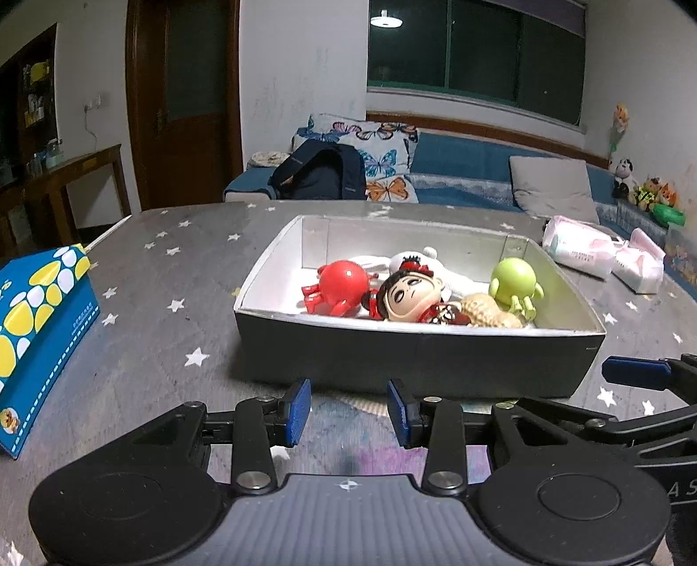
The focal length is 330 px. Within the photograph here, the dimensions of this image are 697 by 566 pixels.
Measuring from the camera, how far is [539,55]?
201.2cm

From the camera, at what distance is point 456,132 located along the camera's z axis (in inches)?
81.66

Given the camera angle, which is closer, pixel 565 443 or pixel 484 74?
pixel 565 443

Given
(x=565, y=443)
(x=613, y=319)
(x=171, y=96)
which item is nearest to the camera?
(x=565, y=443)

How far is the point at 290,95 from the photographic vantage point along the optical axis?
178.0 cm

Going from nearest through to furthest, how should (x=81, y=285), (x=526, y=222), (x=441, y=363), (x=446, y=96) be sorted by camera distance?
(x=441, y=363) → (x=81, y=285) → (x=526, y=222) → (x=446, y=96)

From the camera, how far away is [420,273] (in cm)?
29.3

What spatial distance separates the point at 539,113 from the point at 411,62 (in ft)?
4.047

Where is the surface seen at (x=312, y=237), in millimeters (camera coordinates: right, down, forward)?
(-41, -53, 377)

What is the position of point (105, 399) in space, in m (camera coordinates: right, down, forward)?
(-0.214, 0.097, 0.214)

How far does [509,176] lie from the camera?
6.135 feet

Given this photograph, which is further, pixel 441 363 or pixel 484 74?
pixel 484 74

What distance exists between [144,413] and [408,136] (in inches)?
69.27

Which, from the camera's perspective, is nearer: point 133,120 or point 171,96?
point 133,120

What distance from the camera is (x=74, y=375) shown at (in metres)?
0.230

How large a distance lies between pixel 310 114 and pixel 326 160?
2.556 ft

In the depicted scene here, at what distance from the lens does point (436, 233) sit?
362mm

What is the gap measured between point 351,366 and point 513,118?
9.085 feet

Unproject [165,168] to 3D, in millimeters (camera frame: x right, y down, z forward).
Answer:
(-1403, -911, 2142)

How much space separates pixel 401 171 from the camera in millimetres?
1651

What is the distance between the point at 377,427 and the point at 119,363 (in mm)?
246

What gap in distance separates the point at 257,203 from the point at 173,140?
2029mm

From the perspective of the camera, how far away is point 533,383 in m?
0.219
